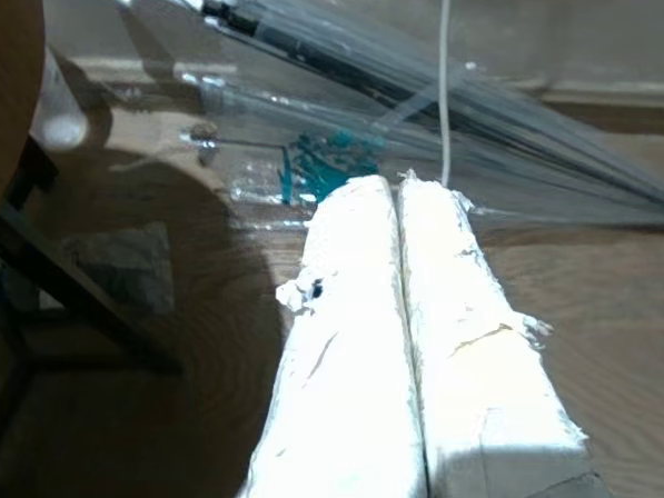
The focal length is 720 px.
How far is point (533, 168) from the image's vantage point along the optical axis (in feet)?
2.323

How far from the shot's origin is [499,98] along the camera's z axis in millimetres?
685

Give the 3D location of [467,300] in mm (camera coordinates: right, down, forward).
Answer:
(17, 7, 88)

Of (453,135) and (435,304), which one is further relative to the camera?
(453,135)

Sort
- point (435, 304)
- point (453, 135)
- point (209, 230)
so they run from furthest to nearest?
point (209, 230) → point (453, 135) → point (435, 304)

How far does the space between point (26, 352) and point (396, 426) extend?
740mm

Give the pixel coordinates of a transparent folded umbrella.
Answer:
(416, 96)

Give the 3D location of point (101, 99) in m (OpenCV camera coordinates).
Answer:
(-0.282, -0.181, 0.866)

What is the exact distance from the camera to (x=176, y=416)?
73.4 centimetres

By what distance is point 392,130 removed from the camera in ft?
2.235

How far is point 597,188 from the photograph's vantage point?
0.732m

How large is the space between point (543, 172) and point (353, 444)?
682 mm

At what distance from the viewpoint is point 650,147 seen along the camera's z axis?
2.689ft

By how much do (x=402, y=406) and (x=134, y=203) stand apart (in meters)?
0.792

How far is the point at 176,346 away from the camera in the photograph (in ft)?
2.504

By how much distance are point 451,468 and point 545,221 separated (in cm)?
71.9

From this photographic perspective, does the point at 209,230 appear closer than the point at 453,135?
No

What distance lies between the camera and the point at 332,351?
0.267ft
